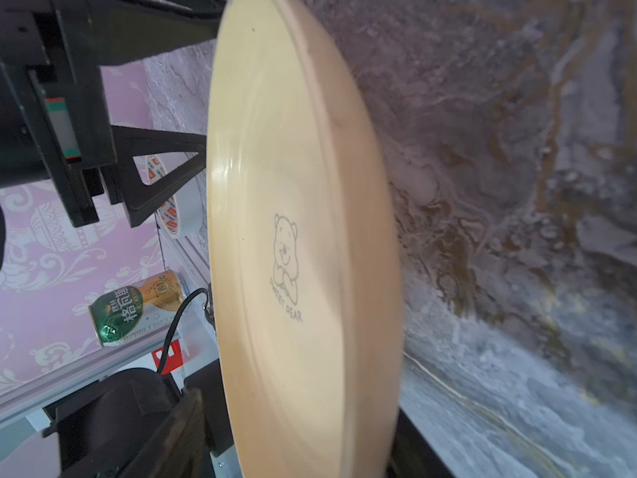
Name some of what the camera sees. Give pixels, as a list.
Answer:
- plate [299, 201]

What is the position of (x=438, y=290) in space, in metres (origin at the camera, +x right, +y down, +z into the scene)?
(0.045, 0.018, 0.123)

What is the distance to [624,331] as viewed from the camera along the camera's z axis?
0.088 metres

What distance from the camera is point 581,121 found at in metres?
0.080

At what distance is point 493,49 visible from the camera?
8.8 centimetres

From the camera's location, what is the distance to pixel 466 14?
89 millimetres

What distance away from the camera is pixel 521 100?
3.43 inches

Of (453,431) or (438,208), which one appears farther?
(453,431)

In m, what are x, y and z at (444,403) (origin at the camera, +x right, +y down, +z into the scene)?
(0.053, 0.065, 0.139)

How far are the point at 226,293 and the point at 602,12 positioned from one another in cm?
19.5

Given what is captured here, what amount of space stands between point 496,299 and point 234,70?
137mm

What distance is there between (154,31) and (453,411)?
185mm

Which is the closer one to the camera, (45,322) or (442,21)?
(442,21)

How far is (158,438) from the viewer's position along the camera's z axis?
0.236ft

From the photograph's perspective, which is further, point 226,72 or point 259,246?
point 259,246

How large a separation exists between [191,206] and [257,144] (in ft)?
0.493

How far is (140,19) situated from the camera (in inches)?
3.97

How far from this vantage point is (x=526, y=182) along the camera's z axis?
0.092 meters
